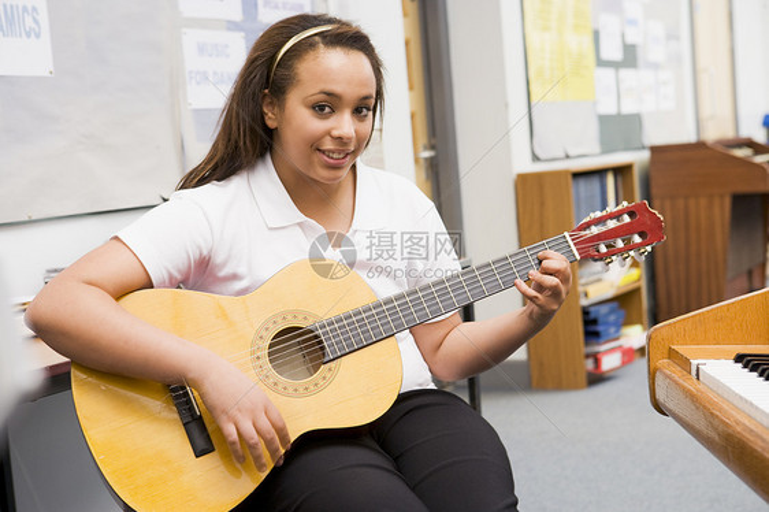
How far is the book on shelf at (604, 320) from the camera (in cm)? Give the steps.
Opposite edges: (582, 317), (625, 317)
Real span ≈ 17.5 cm
Span in the image = 625 - 582 = 43 px
Focal length ≈ 810 px
Distance = focal length × real span / span in the image = 810 × 17.5 / 43 = 329.7 cm
